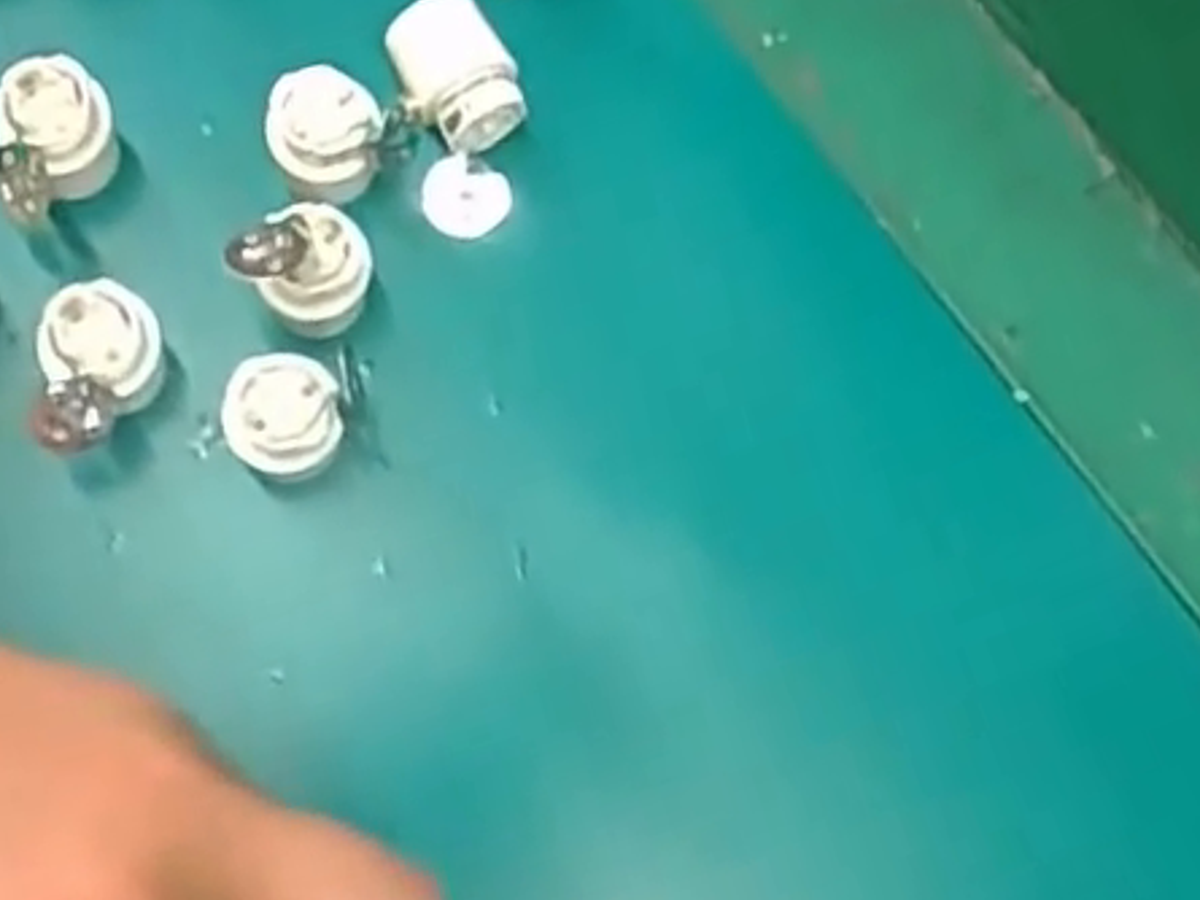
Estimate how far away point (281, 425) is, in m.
0.287
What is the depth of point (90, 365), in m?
0.289
